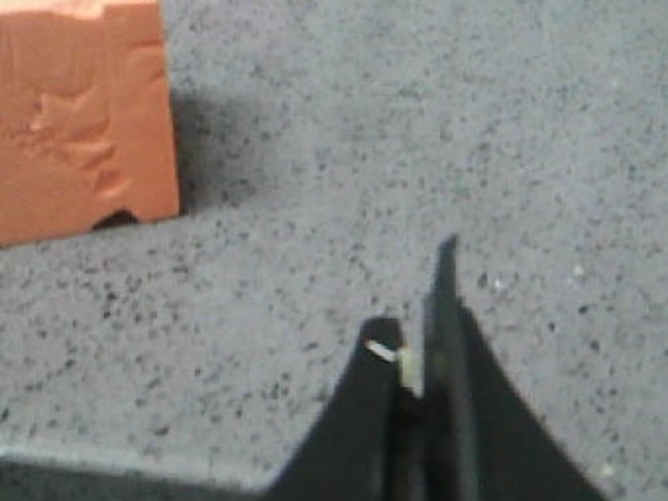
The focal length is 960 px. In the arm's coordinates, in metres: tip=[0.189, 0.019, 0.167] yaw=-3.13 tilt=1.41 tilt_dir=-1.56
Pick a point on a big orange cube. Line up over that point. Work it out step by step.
Big orange cube: pixel (0, 36)
Going straight down, the gripper lands: below the picture
Offset right in the picture ~ -0.088 m
Offset up in the picture ~ 0.101 m
Picture right, in the arm's axes = (cos(yaw), sin(yaw)) = (cos(-3.13), sin(-3.13)) = (-1.000, -0.012)
Picture up, in the arm's axes = (-sin(yaw), cos(yaw)) = (0.012, -1.000)
Move = offset right * picture right + offset up * picture up = -0.088 * (-1.000, -0.012) + 0.101 * (0.012, -1.000) = (0.089, -0.100) m
Goal = tip + move = (0.189, 0.019) + (0.089, -0.100) = (0.278, -0.081) m
Distance to move = sqrt(0.089**2 + (-0.100)**2) = 0.134 m
Lined up before moving (within 0.02 m)? 0.134 >= 0.02, so no
